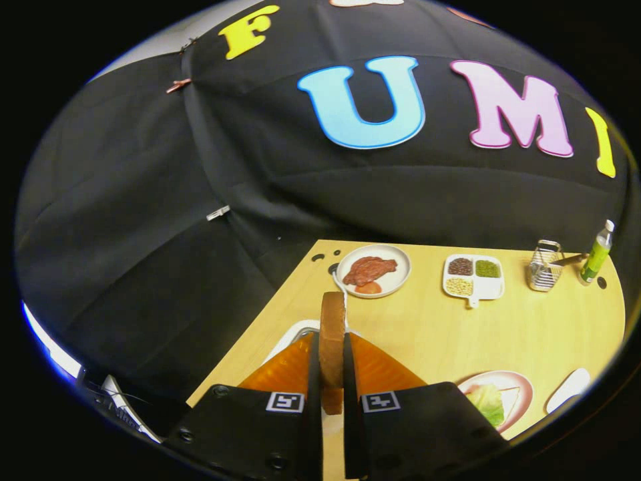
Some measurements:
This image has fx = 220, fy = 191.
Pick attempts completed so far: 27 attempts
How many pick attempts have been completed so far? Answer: 27 attempts
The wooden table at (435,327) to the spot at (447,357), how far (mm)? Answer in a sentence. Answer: A straight line from the wooden table at (435,327) to the spot at (447,357) would be 90mm long.
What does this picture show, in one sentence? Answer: It shows a fisheye view from a gripper above a wooden table with food and dishes, in front of a black cloth with bright letters.
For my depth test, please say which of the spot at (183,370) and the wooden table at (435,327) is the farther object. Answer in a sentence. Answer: Of the spot at (183,370) and the wooden table at (435,327), the one farther from the camera is the spot at (183,370).
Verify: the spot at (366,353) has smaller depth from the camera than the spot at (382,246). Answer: Yes.
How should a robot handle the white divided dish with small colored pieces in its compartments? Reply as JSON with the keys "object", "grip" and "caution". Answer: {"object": "white divided dish", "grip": "hold it gently by the rim or the small handle tab", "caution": "keep it level so the contents do not spill or mix"}
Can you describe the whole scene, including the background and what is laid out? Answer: A gripper with orange fingers reaches over a light wooden table set with plates of food, a divided dish, a wire holder and a green bottle. Behind the table hangs a black cloth backdrop decorated with large colorful letters.
